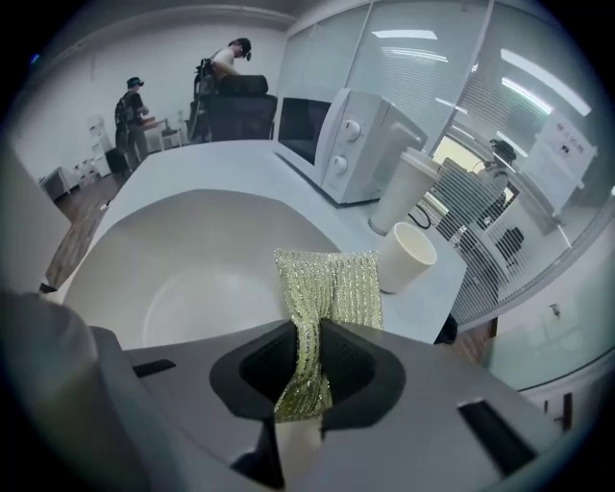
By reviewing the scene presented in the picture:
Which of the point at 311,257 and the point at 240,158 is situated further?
the point at 240,158

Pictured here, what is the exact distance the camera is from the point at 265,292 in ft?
0.591

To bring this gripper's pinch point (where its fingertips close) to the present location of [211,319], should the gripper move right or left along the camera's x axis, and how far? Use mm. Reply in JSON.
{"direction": "left", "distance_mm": 111}

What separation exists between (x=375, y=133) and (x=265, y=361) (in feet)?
1.107

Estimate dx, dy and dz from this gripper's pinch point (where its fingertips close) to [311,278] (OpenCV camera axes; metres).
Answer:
(0.007, -0.030, 0.002)

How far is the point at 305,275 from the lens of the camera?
4.25 inches

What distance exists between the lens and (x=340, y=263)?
11.6cm

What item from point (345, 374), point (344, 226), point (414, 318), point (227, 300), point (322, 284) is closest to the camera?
point (345, 374)

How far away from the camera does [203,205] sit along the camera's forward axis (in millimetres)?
158

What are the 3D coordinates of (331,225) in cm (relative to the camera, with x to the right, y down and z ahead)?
(4.3, -5.0, 31.2)

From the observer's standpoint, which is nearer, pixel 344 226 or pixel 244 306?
pixel 244 306

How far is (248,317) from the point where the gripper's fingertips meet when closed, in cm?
8.9

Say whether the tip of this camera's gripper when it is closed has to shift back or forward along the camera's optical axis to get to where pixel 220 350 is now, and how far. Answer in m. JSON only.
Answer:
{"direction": "back", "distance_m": 0.053}

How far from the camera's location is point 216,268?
0.596 feet

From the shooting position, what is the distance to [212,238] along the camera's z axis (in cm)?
17.6

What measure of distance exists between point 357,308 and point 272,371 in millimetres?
77

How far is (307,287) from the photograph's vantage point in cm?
10.6

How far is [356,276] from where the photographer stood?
11.6 centimetres

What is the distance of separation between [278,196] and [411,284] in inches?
14.03

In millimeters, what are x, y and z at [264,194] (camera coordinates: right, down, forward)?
(-112, -129, 329)

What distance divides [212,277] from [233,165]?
1.324 ft

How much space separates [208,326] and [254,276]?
3.37 inches

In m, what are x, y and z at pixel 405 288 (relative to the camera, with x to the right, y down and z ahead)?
(0.184, 0.078, 0.248)

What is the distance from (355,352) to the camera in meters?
0.065

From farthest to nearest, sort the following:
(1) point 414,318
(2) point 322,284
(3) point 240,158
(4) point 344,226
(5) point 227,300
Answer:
(3) point 240,158 > (4) point 344,226 > (1) point 414,318 > (5) point 227,300 > (2) point 322,284

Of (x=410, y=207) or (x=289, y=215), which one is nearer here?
(x=289, y=215)

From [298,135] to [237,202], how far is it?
35.6cm
